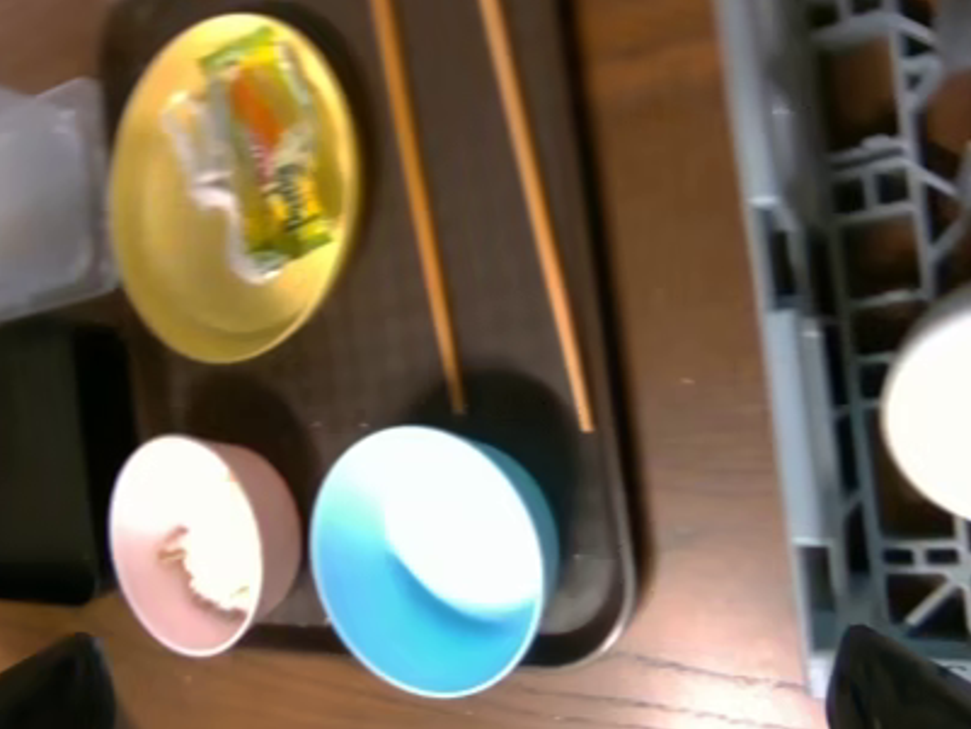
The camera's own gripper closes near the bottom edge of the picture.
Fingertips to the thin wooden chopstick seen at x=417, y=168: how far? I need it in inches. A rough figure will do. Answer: 13 inches
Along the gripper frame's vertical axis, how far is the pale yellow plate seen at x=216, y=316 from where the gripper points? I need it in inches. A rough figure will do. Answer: down 3 inches
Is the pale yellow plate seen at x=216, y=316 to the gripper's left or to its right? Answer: left
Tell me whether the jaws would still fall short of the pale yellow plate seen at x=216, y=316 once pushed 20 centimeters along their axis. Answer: yes
